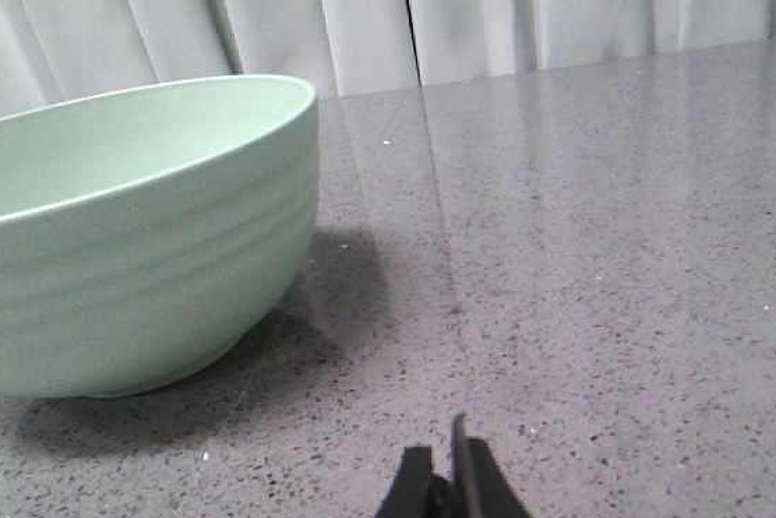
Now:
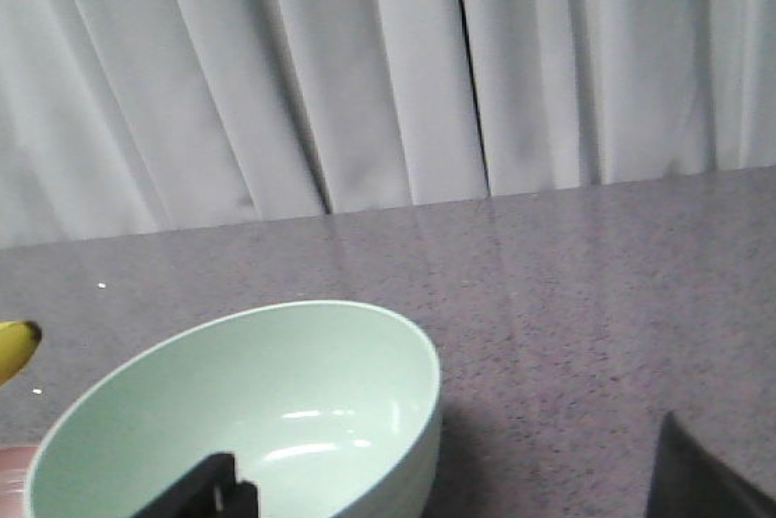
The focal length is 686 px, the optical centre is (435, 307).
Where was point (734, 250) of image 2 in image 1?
[670, 104]
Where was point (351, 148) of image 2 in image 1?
[270, 31]
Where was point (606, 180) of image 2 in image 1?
[542, 66]
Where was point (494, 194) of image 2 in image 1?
[425, 83]
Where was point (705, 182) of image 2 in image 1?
[643, 61]
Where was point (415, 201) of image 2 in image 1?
[340, 92]
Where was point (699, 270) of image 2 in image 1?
[633, 119]
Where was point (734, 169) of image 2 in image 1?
[673, 51]
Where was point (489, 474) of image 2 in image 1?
[386, 274]
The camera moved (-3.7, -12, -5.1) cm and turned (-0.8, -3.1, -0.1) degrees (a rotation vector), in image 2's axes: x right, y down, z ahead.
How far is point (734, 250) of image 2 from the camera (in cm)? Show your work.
In image 1: (670, 104)
Lens distortion: small
With the camera's turn undone = (670, 104) rotated by (0.8, 3.1, 0.1) degrees = (714, 90)
Disparity in y = 90 − 250 = -160 px
Pixels from centre = 90 − 307 = -217 px
Depth = (focal length × move down − pixels from centre × move ahead) / disparity = (686 × (-12) − (-217) × (-5.1)) / (-160) = (-8232 − 1106.7) / (-160) = -9338.7 / (-160) = 58.4 cm
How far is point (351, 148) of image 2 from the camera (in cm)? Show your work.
In image 1: (270, 31)
Lens distortion: small
With the camera's turn undone = (270, 31) rotated by (0.8, 3.1, 0.1) degrees = (308, 23)
Disparity in y = 23 − 148 = -125 px
Pixels from centre = 23 − 307 = -284 px
Depth = (focal length × move down − pixels from centre × move ahead) / disparity = (686 × (-12) − (-284) × (-5.1)) / (-125) = (-8232 − 1448.4) / (-125) = -9680.4 / (-125) = 77.4 cm
